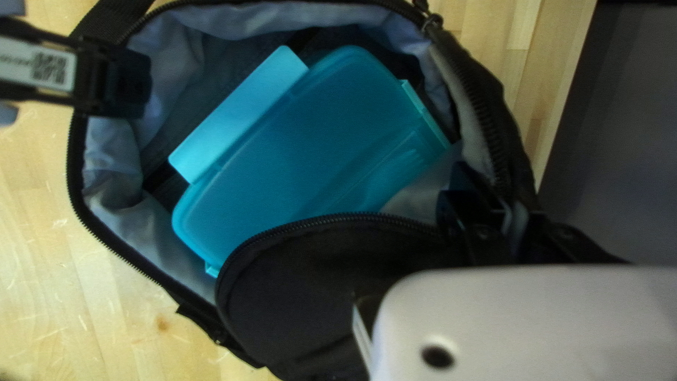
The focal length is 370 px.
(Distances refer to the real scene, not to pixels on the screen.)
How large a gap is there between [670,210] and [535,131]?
0.215 meters

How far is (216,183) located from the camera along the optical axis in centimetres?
23.9

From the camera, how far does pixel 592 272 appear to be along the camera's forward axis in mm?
80

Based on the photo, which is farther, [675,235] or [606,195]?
[606,195]

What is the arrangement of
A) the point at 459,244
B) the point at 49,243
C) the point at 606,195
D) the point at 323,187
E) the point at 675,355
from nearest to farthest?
1. the point at 675,355
2. the point at 459,244
3. the point at 323,187
4. the point at 49,243
5. the point at 606,195

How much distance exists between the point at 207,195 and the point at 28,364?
30.1 cm

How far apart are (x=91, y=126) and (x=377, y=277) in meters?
0.192

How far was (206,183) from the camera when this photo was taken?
0.783 feet

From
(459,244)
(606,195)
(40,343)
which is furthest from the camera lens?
(606,195)

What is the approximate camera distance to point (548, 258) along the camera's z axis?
0.366 ft

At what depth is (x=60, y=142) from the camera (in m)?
0.292

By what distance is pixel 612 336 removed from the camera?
0.066 m

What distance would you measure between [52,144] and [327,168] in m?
0.220

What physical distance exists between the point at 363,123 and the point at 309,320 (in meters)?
0.132

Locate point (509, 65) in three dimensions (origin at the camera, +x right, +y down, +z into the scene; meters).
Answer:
(0.182, -0.124, 0.384)

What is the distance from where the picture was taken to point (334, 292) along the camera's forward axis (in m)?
0.162

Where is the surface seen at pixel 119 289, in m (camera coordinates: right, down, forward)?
(-0.207, 0.100, 0.359)

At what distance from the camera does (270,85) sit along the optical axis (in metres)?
0.223

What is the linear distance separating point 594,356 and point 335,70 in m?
0.196

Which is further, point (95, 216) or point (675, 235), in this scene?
point (675, 235)

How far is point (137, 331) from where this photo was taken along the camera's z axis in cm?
38.6

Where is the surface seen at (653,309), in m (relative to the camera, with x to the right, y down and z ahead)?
(0.061, 0.024, 0.071)
